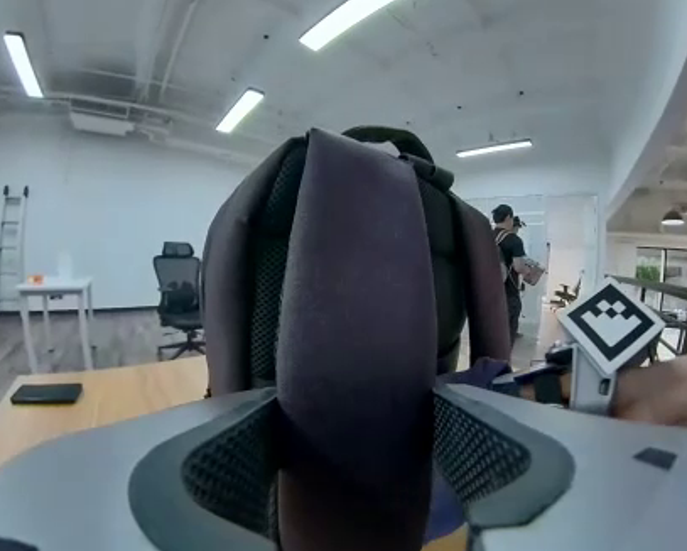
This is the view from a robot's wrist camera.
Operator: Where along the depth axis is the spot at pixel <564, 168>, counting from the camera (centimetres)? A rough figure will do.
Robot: About 361 centimetres.
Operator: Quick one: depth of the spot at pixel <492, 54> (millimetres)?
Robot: About 2323 millimetres from the camera.
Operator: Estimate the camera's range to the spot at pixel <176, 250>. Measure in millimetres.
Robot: About 2416 millimetres.
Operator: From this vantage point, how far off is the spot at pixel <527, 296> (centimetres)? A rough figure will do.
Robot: It's roughly 417 centimetres from the lens.
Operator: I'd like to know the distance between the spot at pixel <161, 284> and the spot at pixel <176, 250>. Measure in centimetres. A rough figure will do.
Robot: roughly 39 centimetres
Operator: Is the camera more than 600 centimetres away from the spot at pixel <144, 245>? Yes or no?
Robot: no
